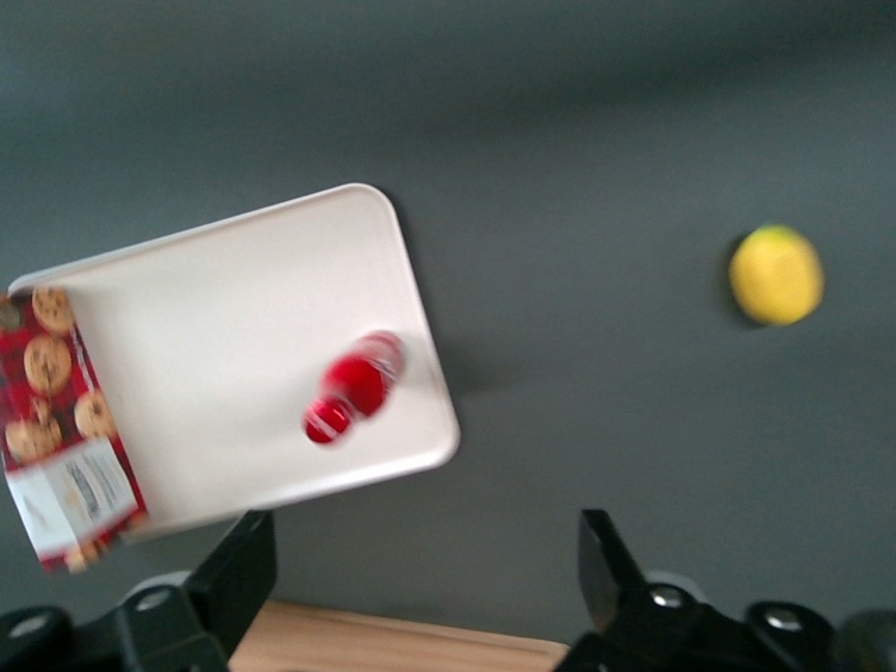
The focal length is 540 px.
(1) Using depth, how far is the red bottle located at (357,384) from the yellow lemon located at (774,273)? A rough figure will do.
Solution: Approximately 34 cm
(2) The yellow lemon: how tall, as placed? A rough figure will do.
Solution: Approximately 4 cm
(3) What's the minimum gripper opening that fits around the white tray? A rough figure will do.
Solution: Approximately 30 cm
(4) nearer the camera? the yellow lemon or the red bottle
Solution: The red bottle
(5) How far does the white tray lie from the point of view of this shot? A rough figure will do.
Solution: Approximately 49 cm
